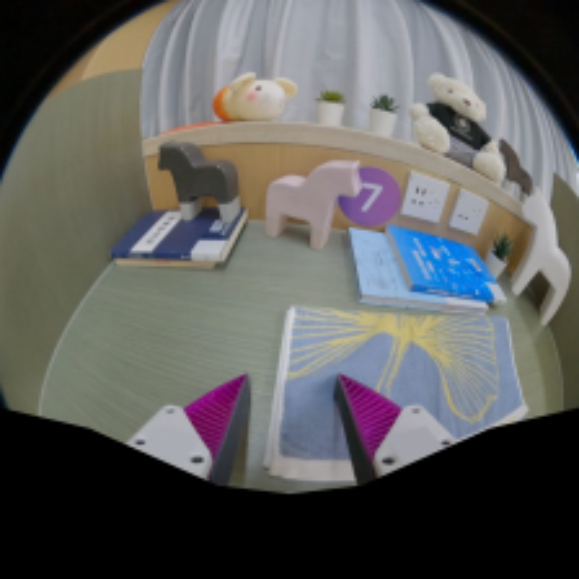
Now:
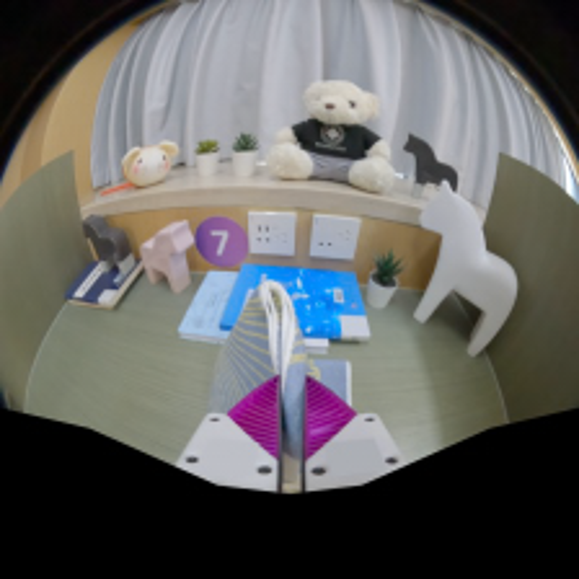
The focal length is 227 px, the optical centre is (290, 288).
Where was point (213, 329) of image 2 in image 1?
[401, 291]
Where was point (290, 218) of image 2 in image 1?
[444, 187]
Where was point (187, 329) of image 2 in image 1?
[371, 290]
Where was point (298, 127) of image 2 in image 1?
[431, 108]
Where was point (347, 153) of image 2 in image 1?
[472, 143]
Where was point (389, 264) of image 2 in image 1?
[504, 243]
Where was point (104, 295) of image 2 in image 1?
[201, 248]
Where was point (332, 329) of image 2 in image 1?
[488, 293]
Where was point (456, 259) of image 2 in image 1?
[543, 247]
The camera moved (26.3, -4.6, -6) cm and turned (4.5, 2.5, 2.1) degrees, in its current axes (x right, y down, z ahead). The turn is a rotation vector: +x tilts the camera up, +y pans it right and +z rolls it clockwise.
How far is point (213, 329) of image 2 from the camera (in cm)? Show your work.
Same point in image 1: (401, 291)
Lens distortion: too large to triangulate
Estimated depth ≈ 34.8 cm
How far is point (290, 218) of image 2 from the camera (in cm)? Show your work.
Same point in image 1: (444, 187)
Lens distortion: too large to triangulate
Estimated depth ≈ 39.6 cm
